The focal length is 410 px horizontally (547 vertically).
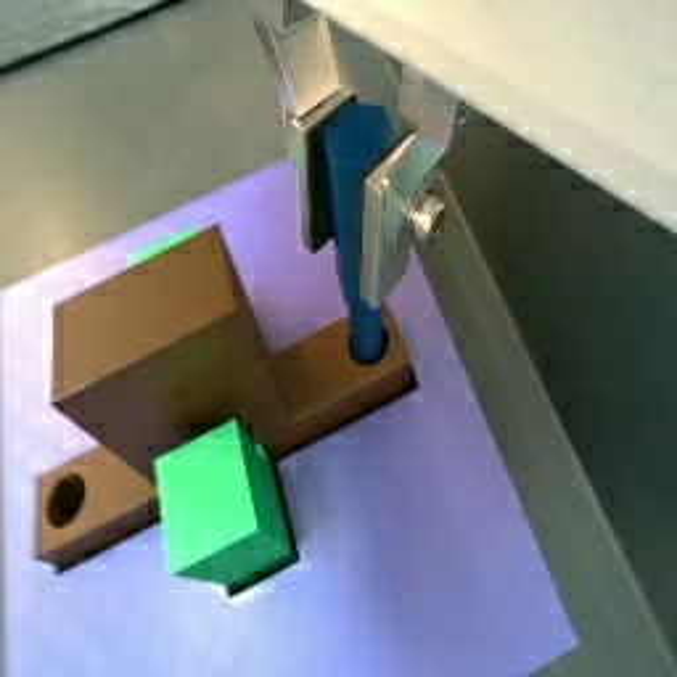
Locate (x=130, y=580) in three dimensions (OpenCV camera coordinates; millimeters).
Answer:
(-89, 81, 182)

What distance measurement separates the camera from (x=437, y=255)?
0.285 metres

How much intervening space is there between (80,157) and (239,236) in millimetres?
198

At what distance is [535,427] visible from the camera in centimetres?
24.3

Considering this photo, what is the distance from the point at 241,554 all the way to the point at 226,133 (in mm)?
268

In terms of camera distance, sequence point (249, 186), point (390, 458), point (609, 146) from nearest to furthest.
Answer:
point (609, 146), point (390, 458), point (249, 186)

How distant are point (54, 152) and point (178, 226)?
0.187m

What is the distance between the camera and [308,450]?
195 mm

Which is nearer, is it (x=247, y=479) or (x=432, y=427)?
(x=247, y=479)

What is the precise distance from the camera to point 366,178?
0.105 meters

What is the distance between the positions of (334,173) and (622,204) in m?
0.155

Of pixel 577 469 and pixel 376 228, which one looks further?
pixel 577 469

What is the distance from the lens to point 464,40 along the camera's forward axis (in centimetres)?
6.9

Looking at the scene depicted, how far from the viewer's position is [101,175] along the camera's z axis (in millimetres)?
330

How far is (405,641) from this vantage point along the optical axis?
0.167 meters

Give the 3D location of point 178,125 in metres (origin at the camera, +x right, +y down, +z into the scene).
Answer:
(-0.127, -0.133, 0.342)

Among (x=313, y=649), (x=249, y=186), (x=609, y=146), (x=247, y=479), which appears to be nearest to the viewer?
(x=609, y=146)

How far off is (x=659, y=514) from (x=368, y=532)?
0.143 metres

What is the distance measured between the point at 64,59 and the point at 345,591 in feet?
1.392

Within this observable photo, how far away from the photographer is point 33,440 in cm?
20.6

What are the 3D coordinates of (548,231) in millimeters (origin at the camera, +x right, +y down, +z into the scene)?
(123, -45, 232)

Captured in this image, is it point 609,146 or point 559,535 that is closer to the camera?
point 609,146

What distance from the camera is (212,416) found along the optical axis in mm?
154
